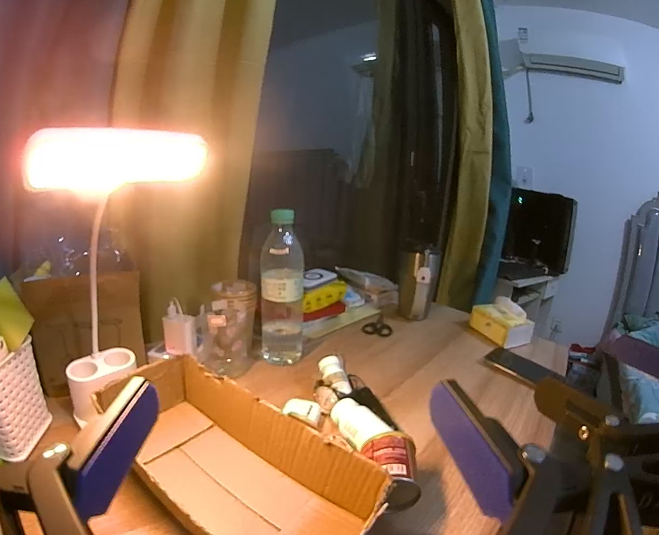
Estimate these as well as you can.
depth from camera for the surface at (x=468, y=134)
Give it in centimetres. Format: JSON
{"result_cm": 118.9}

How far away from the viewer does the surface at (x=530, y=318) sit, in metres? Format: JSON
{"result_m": 1.535}

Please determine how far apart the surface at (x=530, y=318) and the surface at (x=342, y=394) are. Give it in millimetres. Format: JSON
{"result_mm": 1584}

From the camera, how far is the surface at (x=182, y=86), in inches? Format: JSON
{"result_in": 16.7}

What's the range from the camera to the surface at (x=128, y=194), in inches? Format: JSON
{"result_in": 16.7}

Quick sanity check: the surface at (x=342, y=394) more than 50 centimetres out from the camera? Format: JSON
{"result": false}

